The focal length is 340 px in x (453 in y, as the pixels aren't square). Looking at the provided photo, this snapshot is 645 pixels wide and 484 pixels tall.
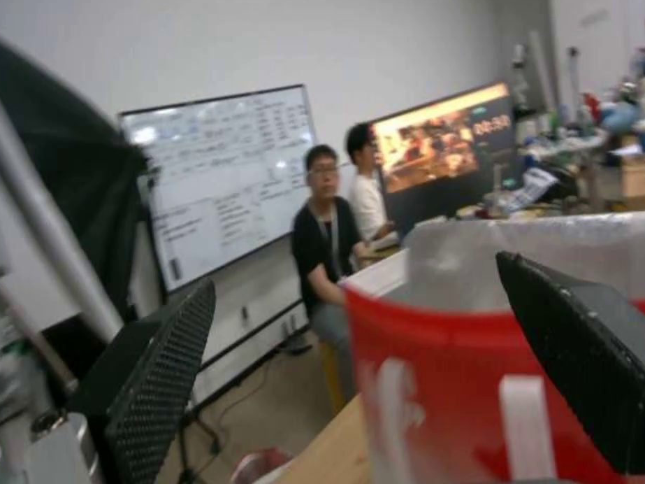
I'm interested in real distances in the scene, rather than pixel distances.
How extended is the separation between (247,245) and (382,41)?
97.15 inches

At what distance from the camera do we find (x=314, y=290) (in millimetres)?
1913

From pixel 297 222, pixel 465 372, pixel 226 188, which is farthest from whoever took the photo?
pixel 226 188

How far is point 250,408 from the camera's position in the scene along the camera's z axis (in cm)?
245.3

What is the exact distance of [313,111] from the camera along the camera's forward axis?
3232mm

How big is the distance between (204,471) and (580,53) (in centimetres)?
582.0

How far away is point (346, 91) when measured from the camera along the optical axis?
3.50 m

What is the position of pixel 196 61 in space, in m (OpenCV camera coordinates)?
(-0.953, -1.020, 2.570)

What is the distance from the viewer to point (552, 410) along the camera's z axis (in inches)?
8.51

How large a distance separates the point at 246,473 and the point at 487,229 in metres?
1.43

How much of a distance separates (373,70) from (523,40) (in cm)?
301.9

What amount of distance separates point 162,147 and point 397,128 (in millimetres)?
1620

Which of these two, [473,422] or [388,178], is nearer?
[473,422]

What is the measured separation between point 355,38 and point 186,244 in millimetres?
2428

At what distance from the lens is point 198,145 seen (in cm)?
244.3

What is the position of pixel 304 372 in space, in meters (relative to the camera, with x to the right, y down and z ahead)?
(-0.142, 0.765, 2.653)

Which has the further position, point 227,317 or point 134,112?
point 227,317

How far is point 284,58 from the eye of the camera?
10.042 ft

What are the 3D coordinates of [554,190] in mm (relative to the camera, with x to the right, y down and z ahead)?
(1099, -182, 1596)

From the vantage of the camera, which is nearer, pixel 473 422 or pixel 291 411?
pixel 473 422

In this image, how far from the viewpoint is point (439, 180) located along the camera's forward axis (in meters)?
1.47

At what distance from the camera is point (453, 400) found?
0.27 meters

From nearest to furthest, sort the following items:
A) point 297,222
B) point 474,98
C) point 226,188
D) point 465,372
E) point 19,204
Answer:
point 465,372
point 19,204
point 474,98
point 297,222
point 226,188
